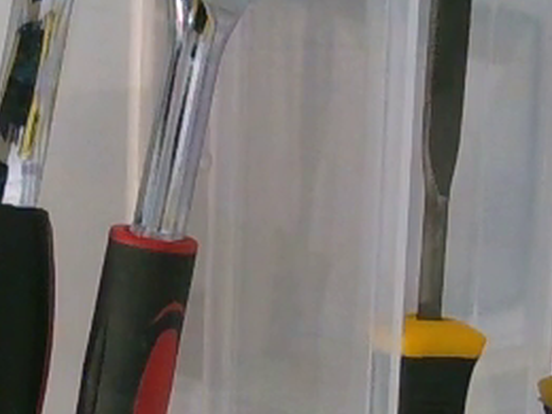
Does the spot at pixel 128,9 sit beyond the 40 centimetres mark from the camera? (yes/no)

no

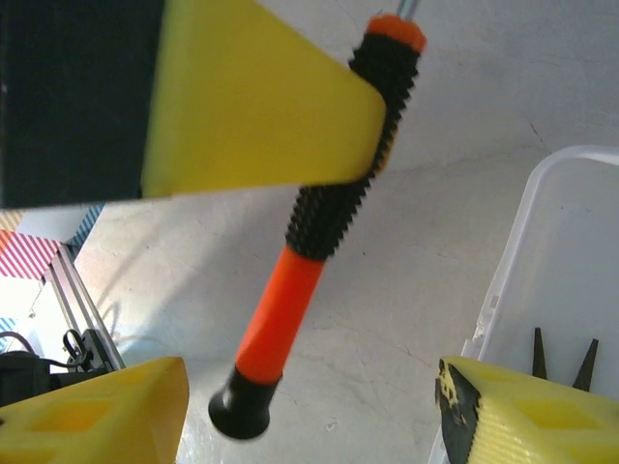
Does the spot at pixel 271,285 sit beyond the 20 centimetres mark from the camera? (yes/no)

no

